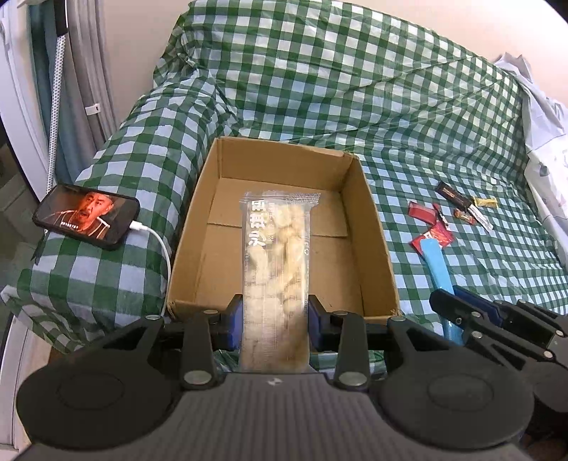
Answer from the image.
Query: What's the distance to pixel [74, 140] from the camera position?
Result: Approx. 60.7 cm.
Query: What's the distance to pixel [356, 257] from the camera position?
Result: Approx. 44.5 cm.
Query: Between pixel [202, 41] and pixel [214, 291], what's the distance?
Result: Approx. 63.7 cm.
